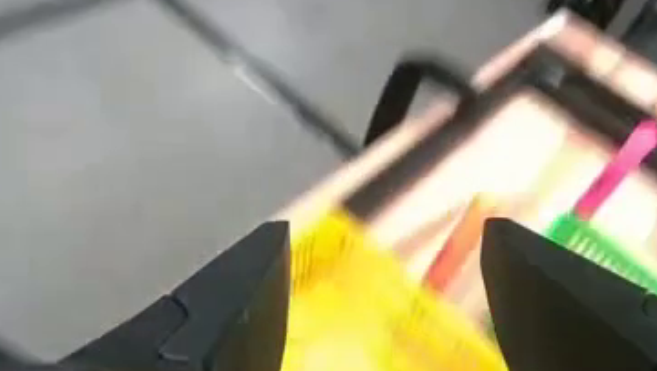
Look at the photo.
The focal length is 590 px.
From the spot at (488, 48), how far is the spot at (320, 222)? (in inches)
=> 78.9
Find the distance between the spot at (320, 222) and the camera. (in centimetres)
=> 39.4
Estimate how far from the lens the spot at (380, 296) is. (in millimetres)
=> 401
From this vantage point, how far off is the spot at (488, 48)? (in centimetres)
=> 222.0
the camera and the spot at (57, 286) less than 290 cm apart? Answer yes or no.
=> Yes.
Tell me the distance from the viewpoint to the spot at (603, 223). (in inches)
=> 20.9
